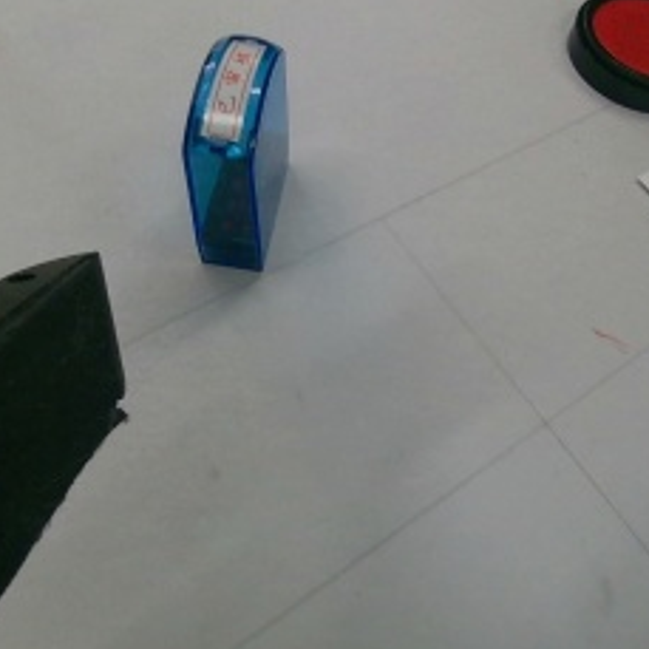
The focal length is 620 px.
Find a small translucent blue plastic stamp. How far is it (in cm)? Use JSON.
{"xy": [236, 134], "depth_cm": 16.1}
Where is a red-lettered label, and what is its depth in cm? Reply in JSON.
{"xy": [239, 58], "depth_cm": 17.0}
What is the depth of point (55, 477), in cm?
7.6
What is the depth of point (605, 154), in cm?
25.1
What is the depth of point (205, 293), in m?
0.20
